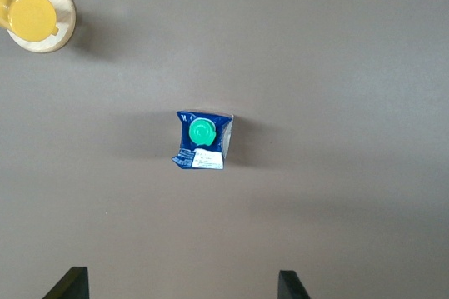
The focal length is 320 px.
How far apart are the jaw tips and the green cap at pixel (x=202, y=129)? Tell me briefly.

Around 9.9 inches to the green cap at pixel (x=202, y=129).

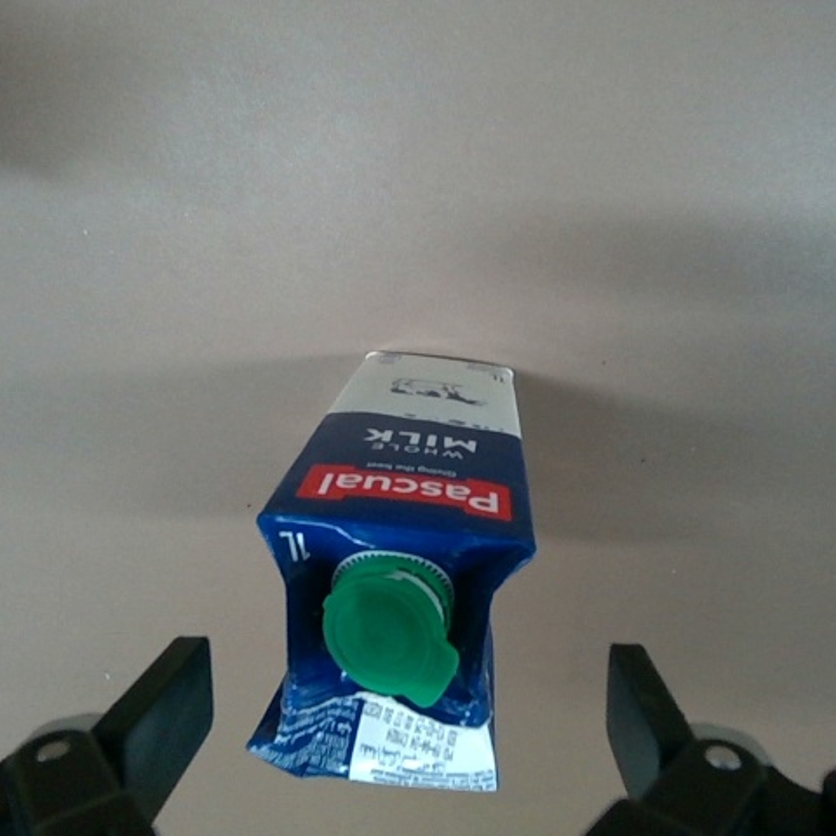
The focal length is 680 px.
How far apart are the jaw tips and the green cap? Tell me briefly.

Around 1.0 inches to the green cap.

